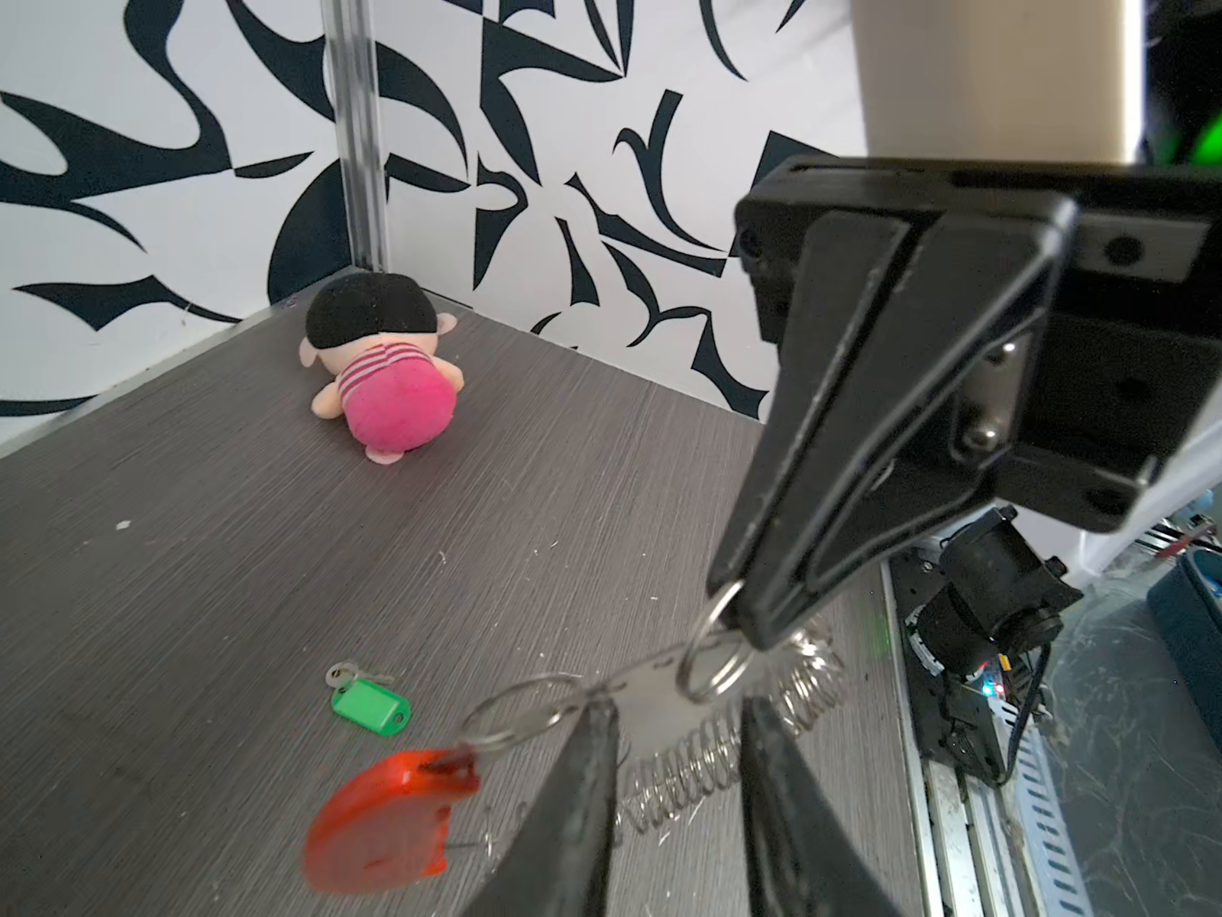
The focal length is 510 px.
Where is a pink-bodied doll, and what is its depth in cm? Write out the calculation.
Pixel: (392, 380)
Edges: (311, 304), (451, 418)
Size in the image = √((451 - 311)² + (418 - 304)²) = 181 px
Actual size ≈ 16.9 cm
Depth = focal length × actual size / size in the image = 510 × 16.9 / 181 = 47.6 cm
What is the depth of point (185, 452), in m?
0.417
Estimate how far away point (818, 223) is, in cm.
10.8
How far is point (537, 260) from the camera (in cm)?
68.8
